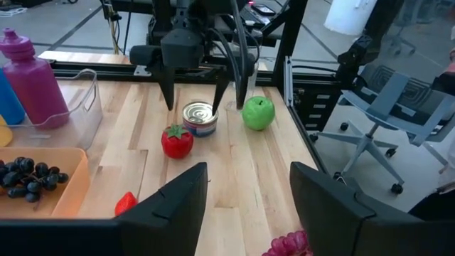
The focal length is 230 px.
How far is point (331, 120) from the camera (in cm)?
208.5
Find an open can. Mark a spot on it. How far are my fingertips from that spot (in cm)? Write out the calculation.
Where the fingertips would meet: at (250, 170), depth ≈ 11.0 cm
Open can: at (199, 119), depth ≈ 52.1 cm
Forward = object depth − fingertip depth = 52.1 − 11.0 = 41.1 cm
Right of the fingertips ≈ -7.8 cm
Down from the fingertips ≈ -4.4 cm
Distance = √(forward² + right² + down²) = √(41.1² + (-7.8)² + (-4.4)²) = 42.1 cm
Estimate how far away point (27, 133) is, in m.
0.484
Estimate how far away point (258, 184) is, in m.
0.452
